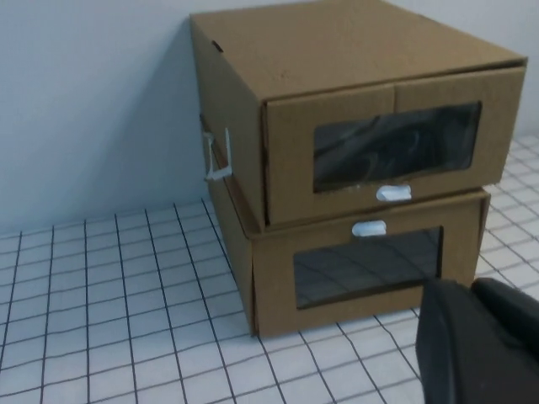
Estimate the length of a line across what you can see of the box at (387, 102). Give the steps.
True span ≈ 37.1 cm
Edge pixels: (208, 125), (522, 86)
Apparent span = √((522 − 208)² + (125 − 86)²) = 316 px
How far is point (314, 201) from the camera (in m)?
0.489
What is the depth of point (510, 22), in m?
0.825
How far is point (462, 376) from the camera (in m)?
0.077
